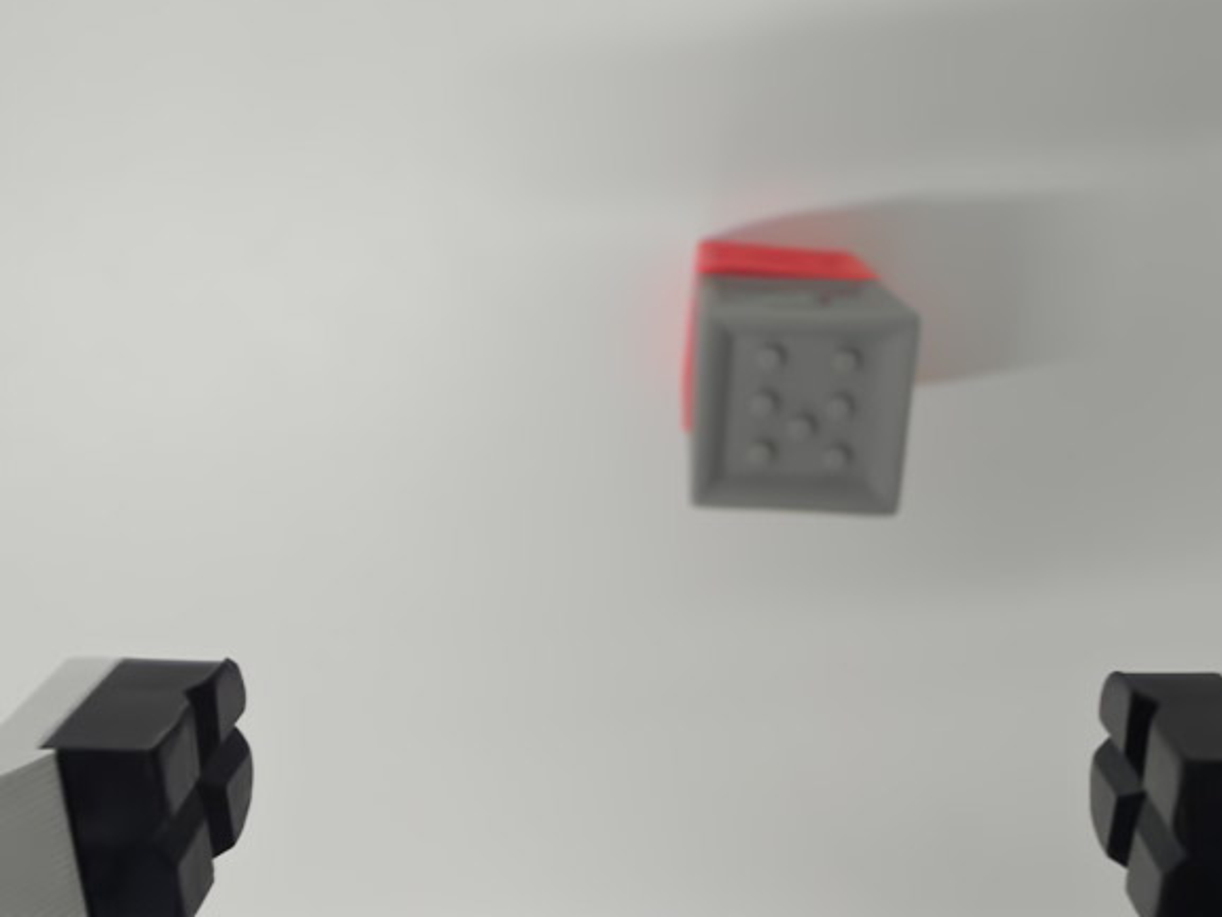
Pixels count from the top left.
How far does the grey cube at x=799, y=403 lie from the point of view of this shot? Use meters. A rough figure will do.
Roughly 0.28 m.
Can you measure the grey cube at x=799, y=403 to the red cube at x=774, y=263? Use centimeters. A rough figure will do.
About 8 cm.
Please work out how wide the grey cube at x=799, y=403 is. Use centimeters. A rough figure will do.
Probably around 6 cm.
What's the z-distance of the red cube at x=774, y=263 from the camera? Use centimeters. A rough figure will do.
About 34 cm.
